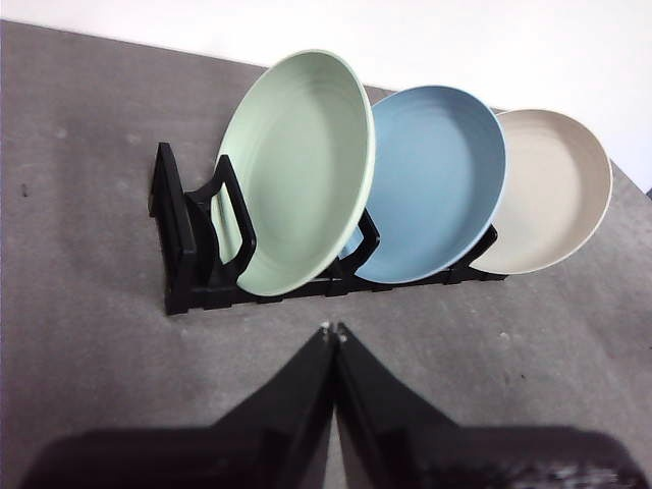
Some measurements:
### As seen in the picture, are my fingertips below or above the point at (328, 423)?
Above

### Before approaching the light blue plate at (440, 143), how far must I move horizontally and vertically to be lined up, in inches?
4.1 in to the right; 0.2 in up

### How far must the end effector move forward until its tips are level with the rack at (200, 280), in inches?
Approximately 9.2 in

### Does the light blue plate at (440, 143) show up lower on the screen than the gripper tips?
No

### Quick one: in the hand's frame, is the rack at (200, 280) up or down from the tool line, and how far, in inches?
3.5 in down

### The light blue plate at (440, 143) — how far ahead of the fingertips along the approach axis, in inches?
Approximately 13.8 in

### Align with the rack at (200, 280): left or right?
Left

